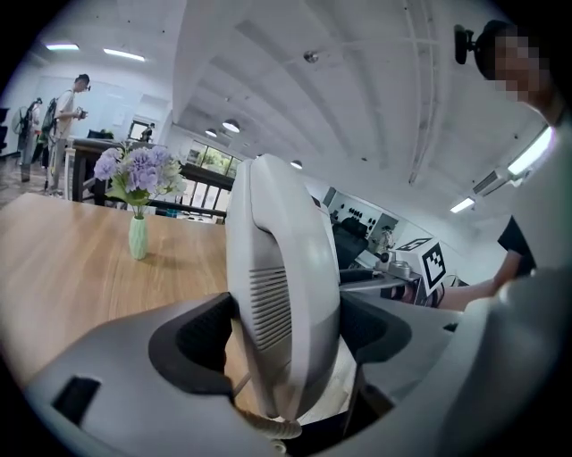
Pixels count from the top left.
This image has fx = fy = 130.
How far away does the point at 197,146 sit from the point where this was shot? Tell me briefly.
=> I'd say 4.90 m.
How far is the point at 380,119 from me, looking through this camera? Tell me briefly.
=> The depth is 2.22 m.
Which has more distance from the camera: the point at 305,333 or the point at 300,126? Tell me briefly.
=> The point at 300,126, I'd say.
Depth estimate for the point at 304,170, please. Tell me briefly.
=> Roughly 6.19 m from the viewpoint.
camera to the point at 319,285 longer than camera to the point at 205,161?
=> no
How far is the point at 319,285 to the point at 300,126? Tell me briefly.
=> Looks like 5.36 m.
